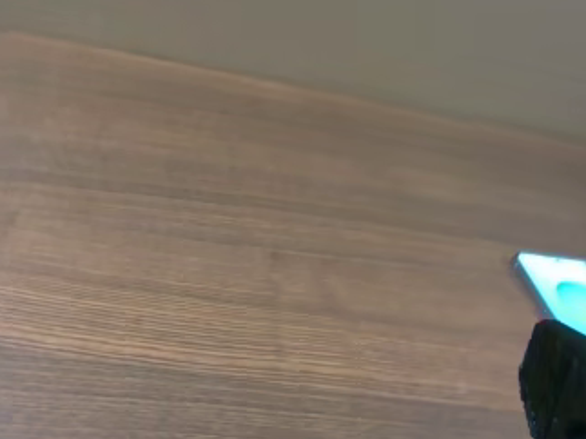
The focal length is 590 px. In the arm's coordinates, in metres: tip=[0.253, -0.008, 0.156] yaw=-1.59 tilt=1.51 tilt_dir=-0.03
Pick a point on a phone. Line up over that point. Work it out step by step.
Phone: at (581, 300)
Spot straight below the gripper: below the image
Offset right in the image ≈ 0.277 m
Offset up in the image ≈ 0.231 m
Image right, in the arm's axes = (cos(yaw), sin(yaw)) = (cos(-1.59), sin(-1.59)) = (-0.019, -1.000)
Image up, in the arm's axes = (-sin(yaw), cos(yaw)) = (1.000, -0.019)
Move = offset right × image right + offset up × image up = 0.277 × (-0.019, -1.000) + 0.231 × (1.000, -0.019) = (0.226, -0.281) m
Goal = tip + move = (0.253, -0.008) + (0.226, -0.281) = (0.479, -0.289) m
Distance to move = √(0.226² + (-0.281)²) = 0.361 m
Lined up before moving (within 0.02 m)? 0.361 ≥ 0.02, so no
